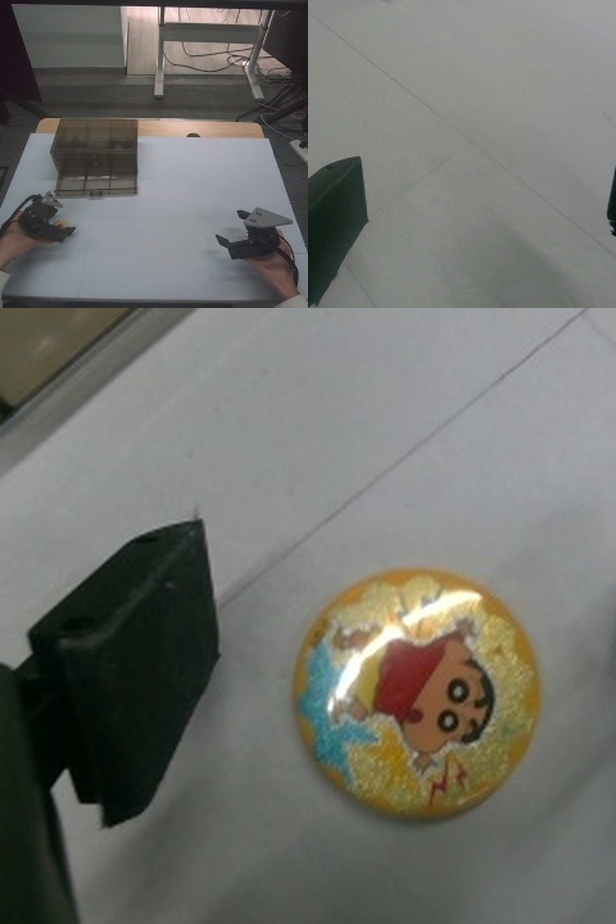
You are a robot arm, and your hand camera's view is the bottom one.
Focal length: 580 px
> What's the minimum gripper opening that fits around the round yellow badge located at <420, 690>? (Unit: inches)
roughly 1.7 inches
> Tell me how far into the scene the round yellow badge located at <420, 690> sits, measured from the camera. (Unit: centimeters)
roughly 10.2 centimeters
